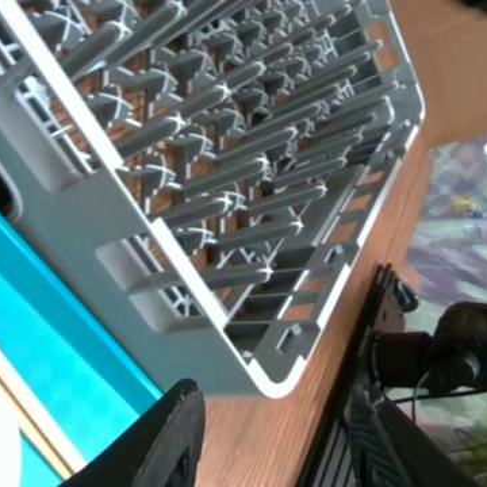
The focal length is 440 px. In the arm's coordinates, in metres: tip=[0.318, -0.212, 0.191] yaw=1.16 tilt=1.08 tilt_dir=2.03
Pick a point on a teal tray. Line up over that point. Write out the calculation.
Teal tray: pixel (95, 391)
Where the gripper would land: (0, 383)
Offset right in the picture ≈ 0.073 m
Offset up in the picture ≈ -0.007 m
Picture right, in the arm's axes = (cos(yaw), sin(yaw)) = (cos(1.16), sin(1.16)) = (0.399, 0.917)
Picture up, in the arm's axes = (-sin(yaw), cos(yaw)) = (-0.917, 0.399)
Move = offset right · picture right + offset up · picture up = 0.073 · (0.399, 0.917) + (-0.007) · (-0.917, 0.399) = (0.036, 0.064) m
Target = tip + move = (0.318, -0.212) + (0.036, 0.064) = (0.354, -0.148) m
Length of the move = √(0.036² + 0.064²) = 0.073 m
Lined up before the move (within 0.02 m)? 0.073 ≥ 0.02, so no
